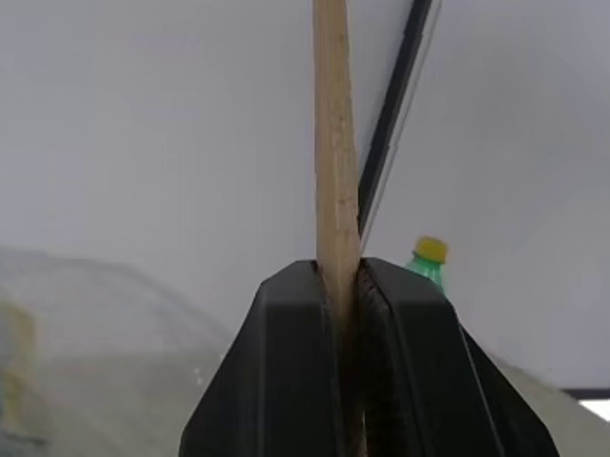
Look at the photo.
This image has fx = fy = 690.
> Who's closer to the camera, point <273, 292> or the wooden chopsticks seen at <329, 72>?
point <273, 292>
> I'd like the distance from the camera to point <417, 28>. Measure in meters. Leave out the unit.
0.815
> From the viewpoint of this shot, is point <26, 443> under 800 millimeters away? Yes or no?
Yes.
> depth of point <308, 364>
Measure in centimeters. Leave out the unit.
6.8
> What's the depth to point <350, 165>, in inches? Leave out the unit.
3.8
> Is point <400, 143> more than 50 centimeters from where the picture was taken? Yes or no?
Yes.
